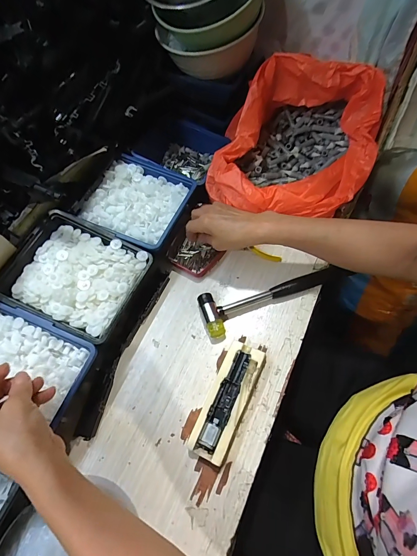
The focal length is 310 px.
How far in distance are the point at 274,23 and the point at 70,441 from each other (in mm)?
626

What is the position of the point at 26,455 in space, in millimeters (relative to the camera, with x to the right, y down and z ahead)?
(-144, 140, 247)

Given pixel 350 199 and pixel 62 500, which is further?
pixel 350 199

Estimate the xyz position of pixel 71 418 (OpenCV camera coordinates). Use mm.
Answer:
(-170, 174, 388)

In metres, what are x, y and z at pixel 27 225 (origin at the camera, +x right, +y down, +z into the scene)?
(-0.248, -0.071, 0.427)

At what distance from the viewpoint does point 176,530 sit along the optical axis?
33.3 centimetres

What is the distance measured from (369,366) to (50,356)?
0.464 m

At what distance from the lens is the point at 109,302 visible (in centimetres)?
41.3

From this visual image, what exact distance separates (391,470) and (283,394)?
0.142 meters

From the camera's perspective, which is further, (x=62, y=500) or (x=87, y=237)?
(x=87, y=237)

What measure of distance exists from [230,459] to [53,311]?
0.280 m

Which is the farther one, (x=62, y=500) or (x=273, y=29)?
(x=273, y=29)

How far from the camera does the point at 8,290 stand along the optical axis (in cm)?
40.9

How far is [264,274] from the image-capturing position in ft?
1.538

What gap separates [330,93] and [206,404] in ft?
1.565

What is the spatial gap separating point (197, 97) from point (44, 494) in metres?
0.553

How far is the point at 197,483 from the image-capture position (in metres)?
0.353

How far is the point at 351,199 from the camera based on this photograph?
451mm

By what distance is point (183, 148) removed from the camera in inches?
22.82

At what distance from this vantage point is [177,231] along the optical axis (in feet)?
1.661

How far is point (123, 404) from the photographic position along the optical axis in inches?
15.67

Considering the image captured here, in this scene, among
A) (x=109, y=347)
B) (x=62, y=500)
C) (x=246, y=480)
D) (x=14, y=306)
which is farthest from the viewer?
(x=109, y=347)

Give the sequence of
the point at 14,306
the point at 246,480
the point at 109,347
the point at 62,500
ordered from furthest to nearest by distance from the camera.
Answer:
the point at 109,347 > the point at 14,306 > the point at 246,480 > the point at 62,500
